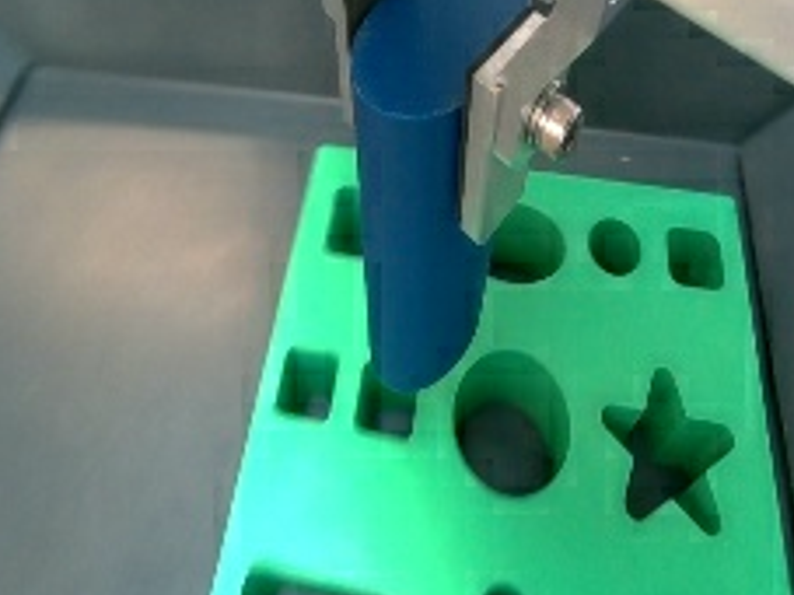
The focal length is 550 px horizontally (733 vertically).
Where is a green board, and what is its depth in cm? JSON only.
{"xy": [592, 474], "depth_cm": 24.0}
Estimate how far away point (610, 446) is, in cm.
24.5
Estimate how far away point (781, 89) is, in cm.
33.7
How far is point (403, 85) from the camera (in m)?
0.12
